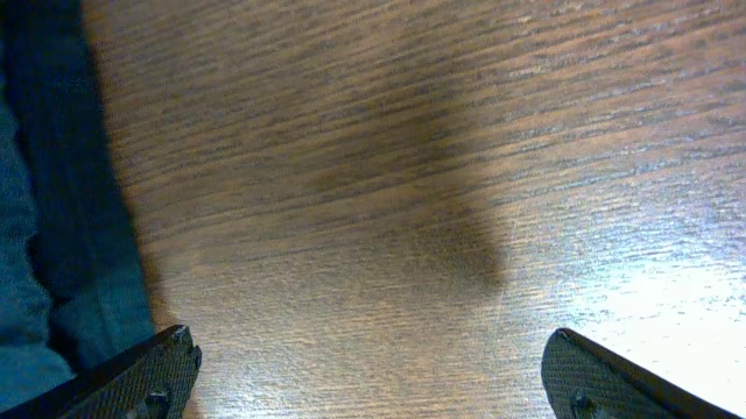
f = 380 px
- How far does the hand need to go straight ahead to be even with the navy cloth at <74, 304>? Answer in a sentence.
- To be level with the navy cloth at <74, 304>, the gripper must still advance 4.7 centimetres.
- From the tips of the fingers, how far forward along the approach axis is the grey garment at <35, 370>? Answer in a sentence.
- The approach-axis offset between the TCP and the grey garment at <35, 370> is 4.3 centimetres.
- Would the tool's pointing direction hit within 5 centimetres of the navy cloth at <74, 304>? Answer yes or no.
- No.
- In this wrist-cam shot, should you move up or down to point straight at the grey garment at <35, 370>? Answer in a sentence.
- In the wrist camera image, pointing straight at the grey garment at <35, 370> requires the gripper to move down.
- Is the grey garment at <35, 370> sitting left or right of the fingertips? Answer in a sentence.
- The side of the gripper that the grey garment at <35, 370> is on is the left.
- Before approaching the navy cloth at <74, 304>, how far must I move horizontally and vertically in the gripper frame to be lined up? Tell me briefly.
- Go 11.8 centimetres to the left and 2.6 centimetres down.
